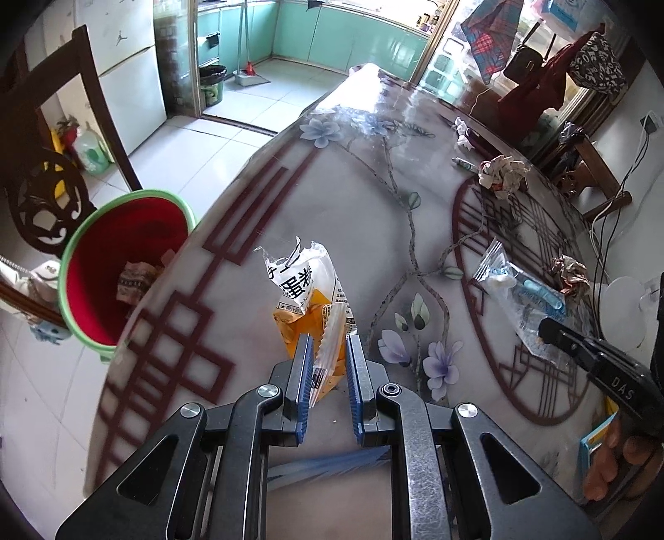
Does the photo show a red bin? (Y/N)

Y

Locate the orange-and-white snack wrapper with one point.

(309,290)

